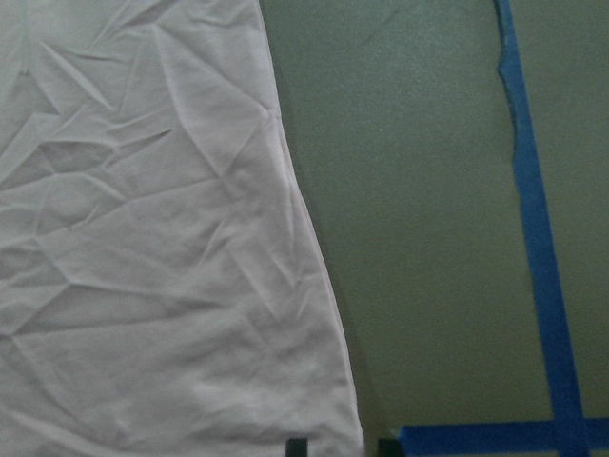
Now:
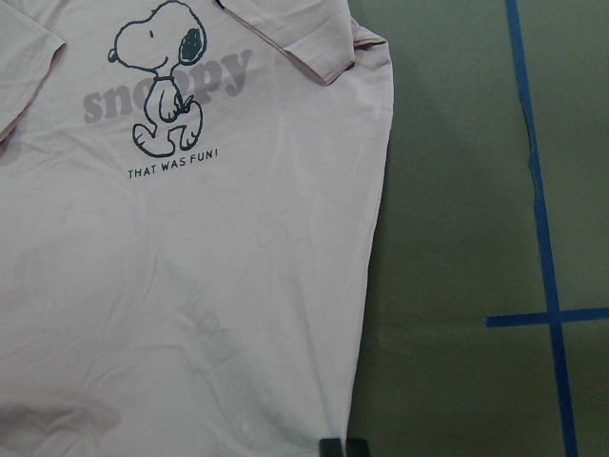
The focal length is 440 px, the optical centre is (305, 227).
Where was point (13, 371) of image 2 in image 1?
out of view
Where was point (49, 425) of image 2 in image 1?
out of view
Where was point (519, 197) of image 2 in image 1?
[477, 118]
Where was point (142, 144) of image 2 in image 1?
out of view
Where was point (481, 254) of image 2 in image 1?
[394, 242]
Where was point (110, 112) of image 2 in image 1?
out of view
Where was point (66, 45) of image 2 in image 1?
out of view
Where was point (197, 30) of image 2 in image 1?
out of view
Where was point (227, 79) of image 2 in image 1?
out of view
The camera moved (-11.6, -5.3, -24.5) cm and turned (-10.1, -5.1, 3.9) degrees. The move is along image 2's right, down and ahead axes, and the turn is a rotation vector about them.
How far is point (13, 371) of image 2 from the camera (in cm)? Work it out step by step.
Same point in image 1: out of view, so can't triangulate
Depth by eye ~ 44.4 cm
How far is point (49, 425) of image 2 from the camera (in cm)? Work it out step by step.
Same point in image 1: out of view, so can't triangulate
Depth by eye ~ 43.0 cm
